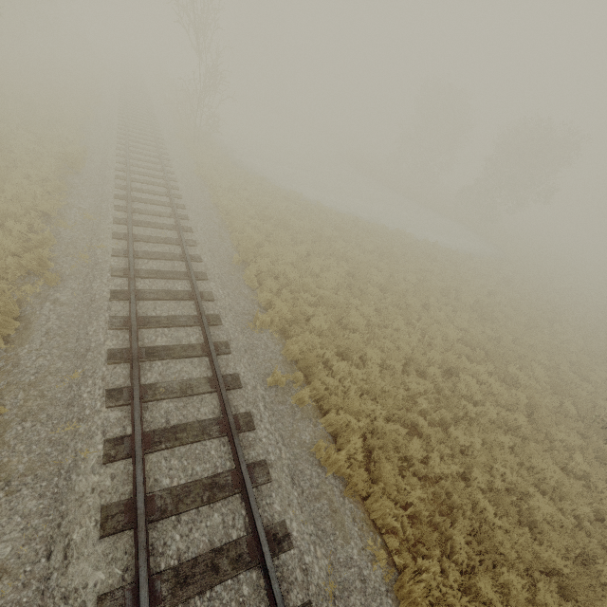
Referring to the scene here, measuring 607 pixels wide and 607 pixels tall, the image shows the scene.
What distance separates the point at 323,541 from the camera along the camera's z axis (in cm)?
500

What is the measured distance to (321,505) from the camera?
543 cm

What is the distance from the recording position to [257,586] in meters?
4.17

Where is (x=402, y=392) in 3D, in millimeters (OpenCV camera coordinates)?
(2738, 2449, 8383)

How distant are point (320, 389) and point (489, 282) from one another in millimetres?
16837

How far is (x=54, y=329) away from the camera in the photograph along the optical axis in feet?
21.0

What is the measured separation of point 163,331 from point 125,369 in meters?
1.29

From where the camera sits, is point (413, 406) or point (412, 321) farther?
point (412, 321)

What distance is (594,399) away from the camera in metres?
12.2

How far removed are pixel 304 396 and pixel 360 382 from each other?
216cm

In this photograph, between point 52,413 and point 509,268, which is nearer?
point 52,413

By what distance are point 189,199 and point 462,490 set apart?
14.0m

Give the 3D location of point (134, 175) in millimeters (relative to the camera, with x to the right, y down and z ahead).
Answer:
(-7478, -5635, 13406)

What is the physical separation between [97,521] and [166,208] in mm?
10702

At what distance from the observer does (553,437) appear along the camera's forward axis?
968cm

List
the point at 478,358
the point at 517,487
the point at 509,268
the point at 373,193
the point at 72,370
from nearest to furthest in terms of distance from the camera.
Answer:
the point at 72,370, the point at 517,487, the point at 478,358, the point at 509,268, the point at 373,193

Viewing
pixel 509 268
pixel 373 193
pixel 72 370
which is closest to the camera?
pixel 72 370

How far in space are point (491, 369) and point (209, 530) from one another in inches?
425

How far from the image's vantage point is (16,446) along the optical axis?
15.1ft

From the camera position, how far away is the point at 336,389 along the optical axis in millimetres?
8109

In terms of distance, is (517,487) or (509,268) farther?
(509,268)
